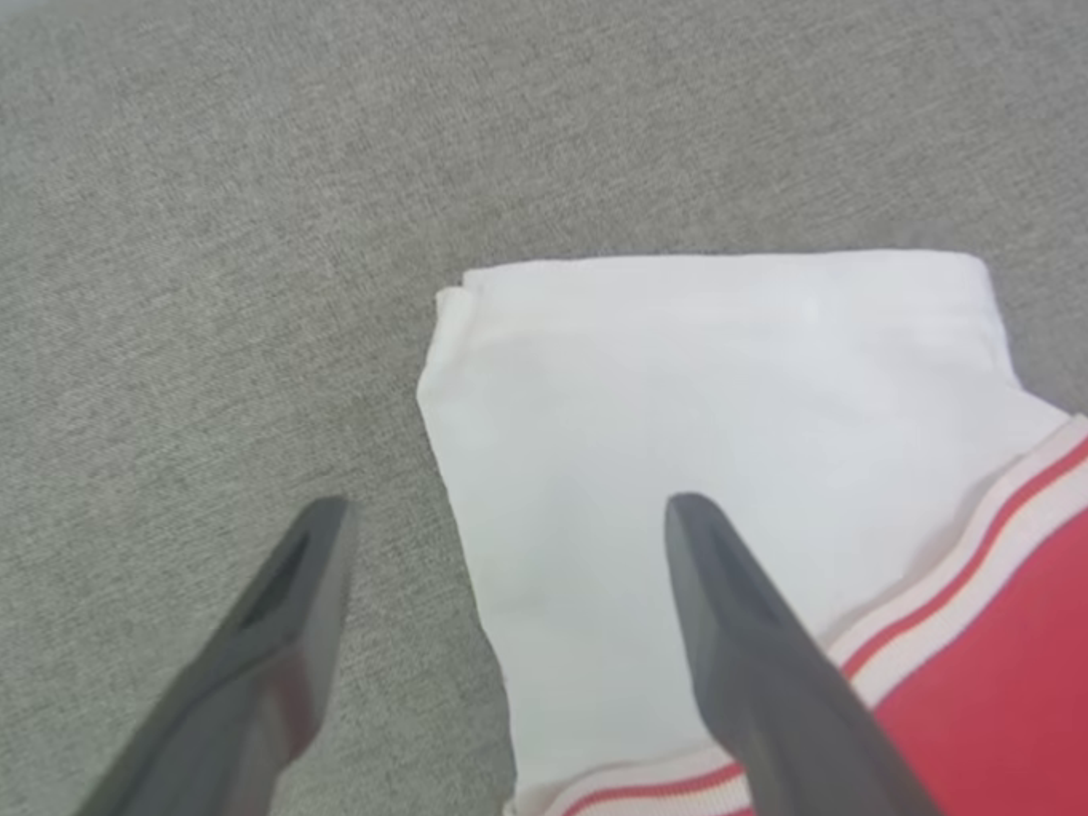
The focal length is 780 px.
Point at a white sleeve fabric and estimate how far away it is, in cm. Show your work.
Location: (790, 387)
Edge pixels: (463, 548), (1052, 408)
Apparent size = sqrt((1052 - 463)**2 + (548 - 408)**2) = 605 px
True size ~ 14.8 cm
Distance = focal length * true size / apparent size = 780 * 14.8 / 605 = 19.1 cm
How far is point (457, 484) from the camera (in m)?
0.18
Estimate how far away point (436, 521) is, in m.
0.18
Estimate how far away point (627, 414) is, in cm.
18.0
